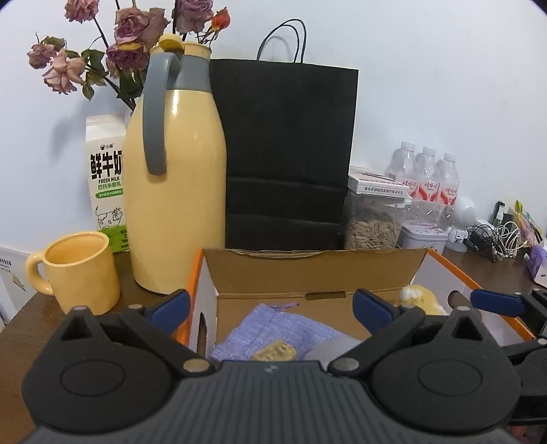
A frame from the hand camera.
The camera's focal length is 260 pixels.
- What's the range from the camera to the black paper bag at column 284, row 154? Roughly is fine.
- 39 centimetres
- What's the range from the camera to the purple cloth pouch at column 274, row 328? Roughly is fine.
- 22 centimetres
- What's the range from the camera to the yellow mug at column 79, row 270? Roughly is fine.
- 21 centimetres
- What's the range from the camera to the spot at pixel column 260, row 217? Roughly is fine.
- 42 centimetres
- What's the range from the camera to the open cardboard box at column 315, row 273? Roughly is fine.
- 32 centimetres
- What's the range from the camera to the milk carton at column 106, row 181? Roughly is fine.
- 33 centimetres
